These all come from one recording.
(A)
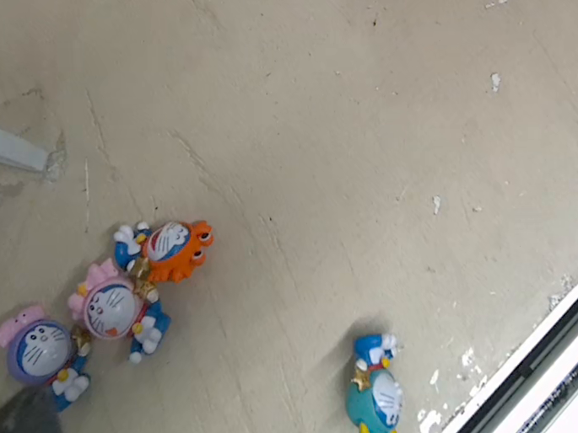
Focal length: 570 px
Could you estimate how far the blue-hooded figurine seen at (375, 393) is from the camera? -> The blue-hooded figurine seen at (375, 393) sits about 11.7 inches away.
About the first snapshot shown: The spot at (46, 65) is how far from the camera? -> It's about 14.0 inches away.
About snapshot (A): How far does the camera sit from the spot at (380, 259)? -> Somewhere near 12.9 inches.
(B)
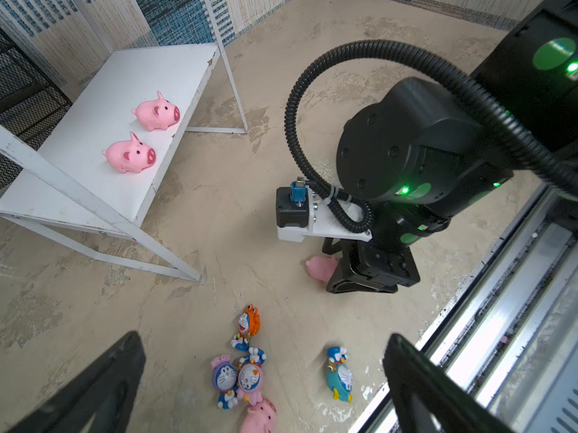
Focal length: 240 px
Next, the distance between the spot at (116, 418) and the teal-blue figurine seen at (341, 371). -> Roughly 9.9 inches.
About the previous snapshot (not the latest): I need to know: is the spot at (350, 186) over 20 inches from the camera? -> No
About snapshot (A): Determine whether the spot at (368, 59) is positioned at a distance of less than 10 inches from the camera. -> No
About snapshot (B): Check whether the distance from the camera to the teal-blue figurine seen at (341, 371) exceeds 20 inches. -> No
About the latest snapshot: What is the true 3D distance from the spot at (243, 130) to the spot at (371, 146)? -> I'd say 15.0 inches.
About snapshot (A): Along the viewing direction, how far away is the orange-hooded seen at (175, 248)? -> Estimated at 12.3 inches.
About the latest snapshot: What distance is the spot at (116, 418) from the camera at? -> Roughly 3.0 inches.
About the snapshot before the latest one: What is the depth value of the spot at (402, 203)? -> Around 13.0 inches.
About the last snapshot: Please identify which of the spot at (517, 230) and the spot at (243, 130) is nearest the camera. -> It's the spot at (517, 230).
